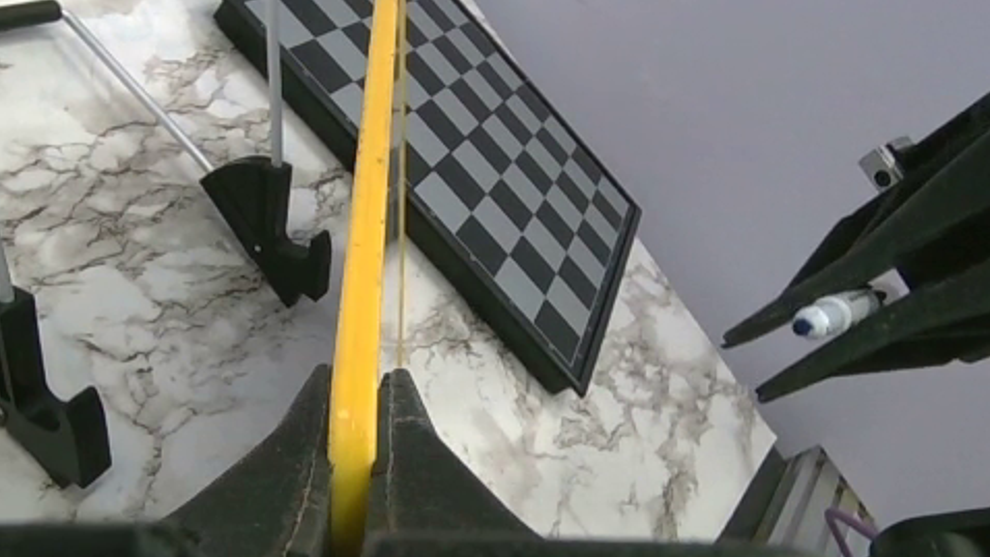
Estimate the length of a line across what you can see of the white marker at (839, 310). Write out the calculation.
Physical size ≈ 2.6 cm
Opposite edges: (796, 332), (880, 290)
Size in pixels = √((880 − 796)² + (332 − 290)²) = 94 px
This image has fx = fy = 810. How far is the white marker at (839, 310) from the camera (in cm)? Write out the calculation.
Distance = focal length × physical size / size in pixels = 810 × 2.6 / 94 = 22.4 cm
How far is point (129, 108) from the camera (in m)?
0.375
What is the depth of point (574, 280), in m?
0.555
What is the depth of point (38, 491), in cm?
25.0
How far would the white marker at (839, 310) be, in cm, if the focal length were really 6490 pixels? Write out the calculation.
Distance = focal length × physical size / size in pixels = 6490 × 2.6 / 94 = 179.5 cm
